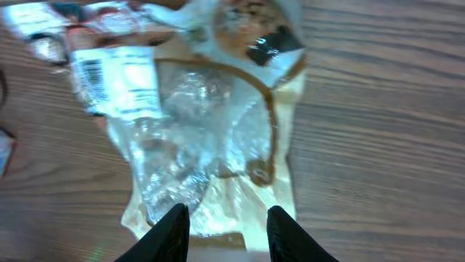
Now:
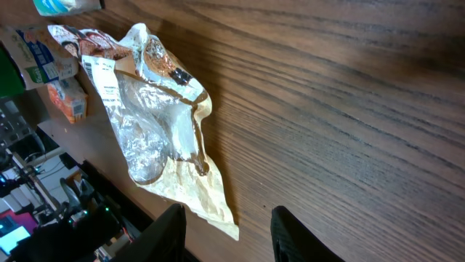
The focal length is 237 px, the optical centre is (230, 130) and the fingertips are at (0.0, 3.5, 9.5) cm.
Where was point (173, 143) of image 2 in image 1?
[223, 155]
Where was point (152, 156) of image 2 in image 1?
[185, 182]
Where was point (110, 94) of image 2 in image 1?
[137, 100]
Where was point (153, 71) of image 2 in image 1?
[224, 51]
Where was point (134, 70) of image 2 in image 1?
[191, 54]
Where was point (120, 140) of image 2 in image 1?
[138, 169]
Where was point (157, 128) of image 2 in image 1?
[204, 137]
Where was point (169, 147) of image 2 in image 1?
[215, 162]
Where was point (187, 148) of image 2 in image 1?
[242, 157]
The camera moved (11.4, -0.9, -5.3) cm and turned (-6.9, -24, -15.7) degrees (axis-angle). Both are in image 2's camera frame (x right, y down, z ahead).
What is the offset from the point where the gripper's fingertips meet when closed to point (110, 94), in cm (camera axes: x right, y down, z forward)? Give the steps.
Match in image 1: (137, 100)
Lens distortion: small
Without the rotation = (137, 100) rotated by (6.9, 24, 15.7) degrees = (253, 63)
Parallax in x = 253 - 110 = 143 px
Pixels from centre = 253 - 230 = 23 px
Depth = (focal length * move right - pixels from centre * move ahead) / parallax = (237 * 11.4 - 23 * (-5.3)) / 143 = (2701.8 - (-121.9)) / 143 = 2823.7 / 143 = 19.7 cm
Right of the camera = (x - centre x) * depth / focal length = (110 - 230) * 19.7 / 237 = -10.0 cm
Down from the camera = (y - centre y) * depth / focal length = (94 - 130) * 19.7 / 237 = -3.0 cm
Offset = (right, down, depth) - fingertips = (-10.0, -3.0, 19.7) - (0.0, 3.5, 9.5) = (-10.0, -6.5, 10.2) cm
Would the fingertips close on that exact spot? no
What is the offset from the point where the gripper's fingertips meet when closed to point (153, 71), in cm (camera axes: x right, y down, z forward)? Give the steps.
Match in image 1: (224, 51)
Lens distortion: small
Without the rotation = (224, 51) rotated by (6.9, 24, 15.7) degrees = (361, 24)
Parallax in x = 361 - 153 = 208 px
Pixels from centre = 361 - 230 = 131 px
Depth = (focal length * move right - pixels from centre * move ahead) / parallax = (237 * 11.4 - 131 * (-5.3)) / 208 = (2701.8 - (-694.3)) / 208 = 3396.1 / 208 = 16.3 cm
Right of the camera = (x - centre x) * depth / focal length = (153 - 230) * 16.3 / 237 = -5.3 cm
Down from the camera = (y - centre y) * depth / focal length = (71 - 130) * 16.3 / 237 = -4.1 cm
Offset = (right, down, depth) - fingertips = (-5.3, -4.1, 16.3) - (0.0, 3.5, 9.5) = (-5.3, -7.6, 6.8) cm
Would the fingertips close on that exact spot? no
